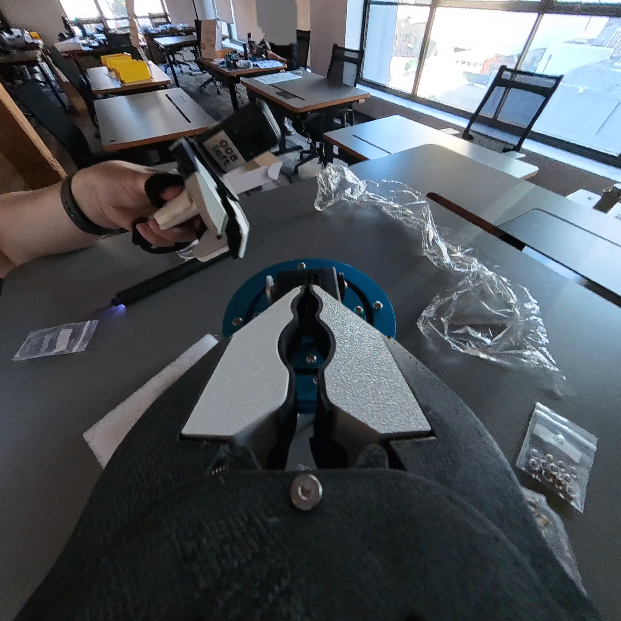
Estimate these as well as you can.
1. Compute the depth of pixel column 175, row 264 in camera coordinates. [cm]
approximately 33 centimeters
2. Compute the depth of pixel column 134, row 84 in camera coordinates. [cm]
approximately 262 centimeters
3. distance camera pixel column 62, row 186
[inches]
approximately 11 inches
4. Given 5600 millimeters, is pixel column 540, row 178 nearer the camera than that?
yes
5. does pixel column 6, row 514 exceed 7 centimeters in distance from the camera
yes
